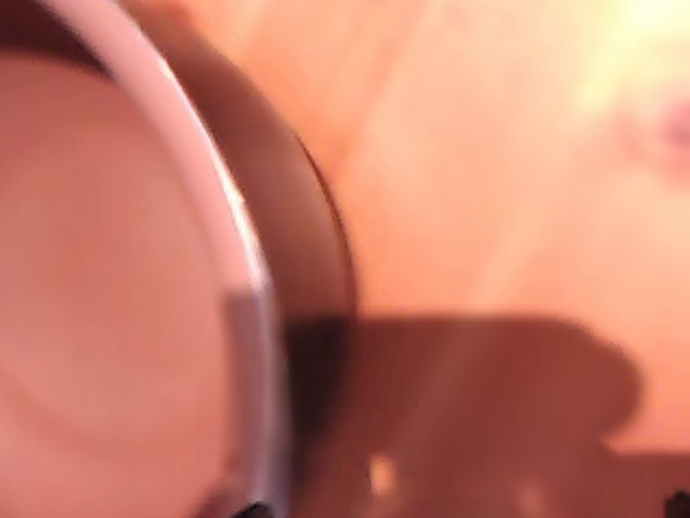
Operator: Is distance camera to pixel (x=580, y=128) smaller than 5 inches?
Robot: no
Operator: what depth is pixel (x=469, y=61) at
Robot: Its depth is about 10.2 inches.
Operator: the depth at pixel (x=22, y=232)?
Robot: Around 10.9 inches.
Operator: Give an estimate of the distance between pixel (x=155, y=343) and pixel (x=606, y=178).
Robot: Roughly 5.1 inches.
